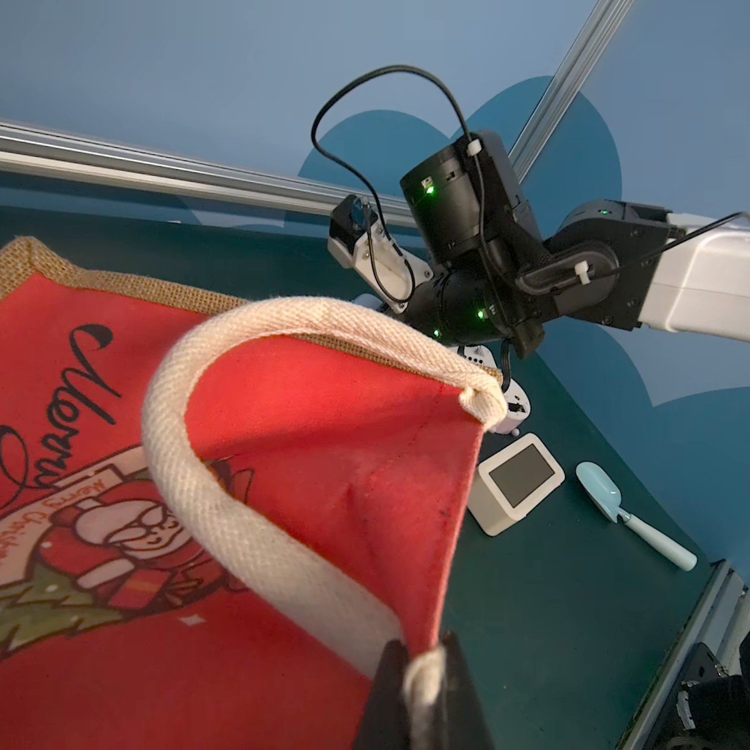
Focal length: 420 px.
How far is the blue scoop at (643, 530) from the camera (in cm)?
57.6
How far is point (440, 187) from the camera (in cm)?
26.7
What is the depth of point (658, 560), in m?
0.60
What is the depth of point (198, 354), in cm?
13.3
